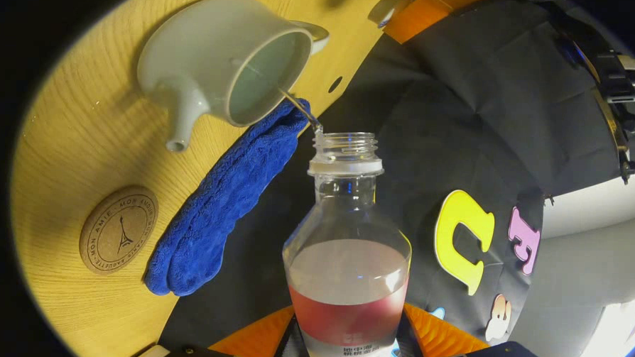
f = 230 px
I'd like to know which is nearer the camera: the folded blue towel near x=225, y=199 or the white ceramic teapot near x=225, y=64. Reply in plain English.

Looks like the white ceramic teapot.

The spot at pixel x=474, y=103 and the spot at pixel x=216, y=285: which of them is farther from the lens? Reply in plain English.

It's the spot at pixel x=474, y=103.

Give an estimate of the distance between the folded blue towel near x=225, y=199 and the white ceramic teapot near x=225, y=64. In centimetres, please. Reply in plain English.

approx 24.4 cm

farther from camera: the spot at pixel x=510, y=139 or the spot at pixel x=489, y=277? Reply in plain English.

The spot at pixel x=510, y=139 sits farther back.

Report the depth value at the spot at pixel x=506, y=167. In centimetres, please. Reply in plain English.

Somewhere near 75.7 cm.

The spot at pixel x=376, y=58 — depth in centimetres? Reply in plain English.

61.3 cm, roughly.

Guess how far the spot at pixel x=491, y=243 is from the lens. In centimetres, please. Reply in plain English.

It's roughly 66.0 cm from the lens.

